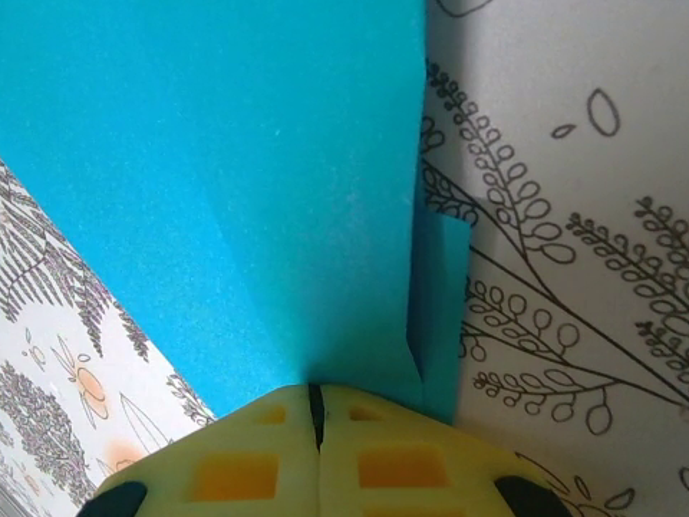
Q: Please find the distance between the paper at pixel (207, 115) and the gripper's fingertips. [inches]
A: 2 inches
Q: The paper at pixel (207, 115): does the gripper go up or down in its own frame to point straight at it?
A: up
